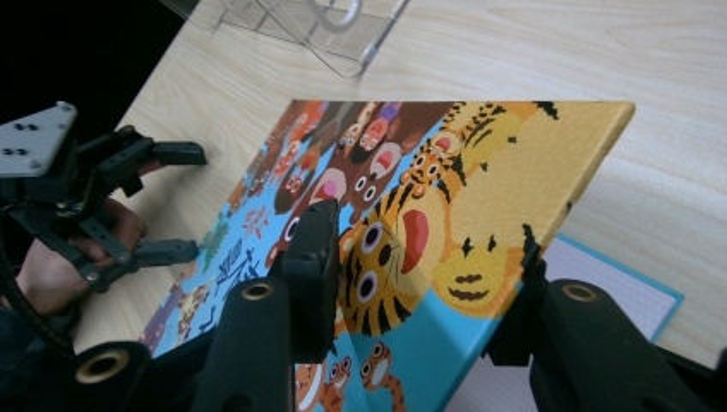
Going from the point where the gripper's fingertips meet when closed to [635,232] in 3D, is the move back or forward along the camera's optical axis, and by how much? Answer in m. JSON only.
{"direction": "forward", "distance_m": 0.054}

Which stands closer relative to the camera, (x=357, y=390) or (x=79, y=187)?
(x=357, y=390)

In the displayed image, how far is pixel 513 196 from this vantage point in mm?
72

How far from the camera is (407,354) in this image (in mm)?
74

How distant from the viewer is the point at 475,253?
72 millimetres

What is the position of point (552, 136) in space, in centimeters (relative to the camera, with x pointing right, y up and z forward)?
(3.7, 1.3, 7.2)

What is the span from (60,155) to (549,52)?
319 mm

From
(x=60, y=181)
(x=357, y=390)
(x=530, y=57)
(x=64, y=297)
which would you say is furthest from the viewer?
(x=64, y=297)

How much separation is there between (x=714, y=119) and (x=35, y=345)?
1.646ft

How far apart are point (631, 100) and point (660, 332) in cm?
11.1

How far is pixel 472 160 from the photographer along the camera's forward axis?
8.6 centimetres

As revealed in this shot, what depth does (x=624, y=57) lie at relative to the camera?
19.3 cm

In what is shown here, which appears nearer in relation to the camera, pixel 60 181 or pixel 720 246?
pixel 720 246

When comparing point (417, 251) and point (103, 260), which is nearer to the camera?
point (417, 251)

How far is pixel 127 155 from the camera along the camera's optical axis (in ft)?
1.020

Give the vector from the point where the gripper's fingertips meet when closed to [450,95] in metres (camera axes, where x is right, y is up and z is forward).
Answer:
(0.047, 0.077, 0.127)

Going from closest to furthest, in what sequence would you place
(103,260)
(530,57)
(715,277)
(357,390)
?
(357,390), (715,277), (530,57), (103,260)

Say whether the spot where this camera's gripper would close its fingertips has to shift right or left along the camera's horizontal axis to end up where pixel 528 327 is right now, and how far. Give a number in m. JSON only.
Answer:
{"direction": "right", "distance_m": 0.024}

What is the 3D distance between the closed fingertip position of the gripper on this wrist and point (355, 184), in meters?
0.040

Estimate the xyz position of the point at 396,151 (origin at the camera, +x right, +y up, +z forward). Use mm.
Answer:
(12, 18, 128)

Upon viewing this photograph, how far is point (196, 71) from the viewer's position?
414 mm

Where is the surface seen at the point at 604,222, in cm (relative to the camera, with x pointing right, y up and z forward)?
(11.3, -0.8, 17.4)

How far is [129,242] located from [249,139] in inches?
5.53

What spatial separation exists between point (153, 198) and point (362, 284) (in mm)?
352

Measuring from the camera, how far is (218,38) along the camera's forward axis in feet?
1.351

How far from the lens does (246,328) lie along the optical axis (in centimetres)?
6.2

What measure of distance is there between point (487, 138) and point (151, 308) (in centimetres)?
33.6
